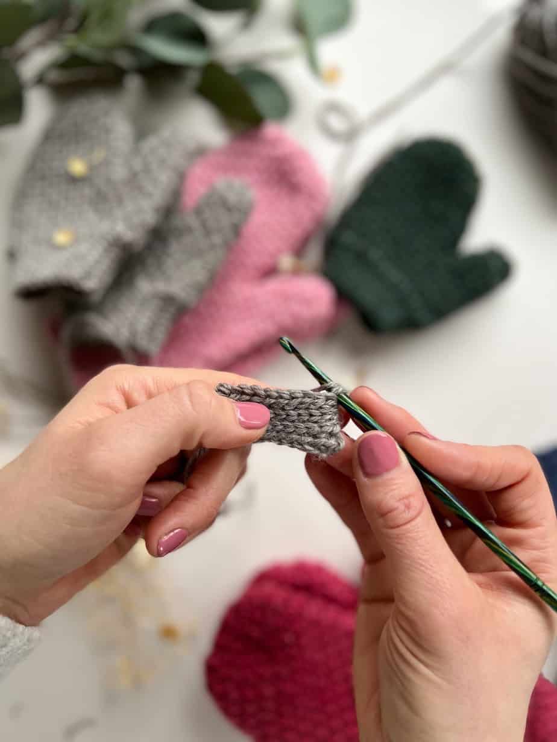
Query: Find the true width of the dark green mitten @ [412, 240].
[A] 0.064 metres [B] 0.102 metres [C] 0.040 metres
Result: B
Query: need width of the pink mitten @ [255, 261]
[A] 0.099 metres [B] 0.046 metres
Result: A
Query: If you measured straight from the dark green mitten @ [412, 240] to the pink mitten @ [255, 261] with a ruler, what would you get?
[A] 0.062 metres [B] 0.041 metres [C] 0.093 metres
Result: C
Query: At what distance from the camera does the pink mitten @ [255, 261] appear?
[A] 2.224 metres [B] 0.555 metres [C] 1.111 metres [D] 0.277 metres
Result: B
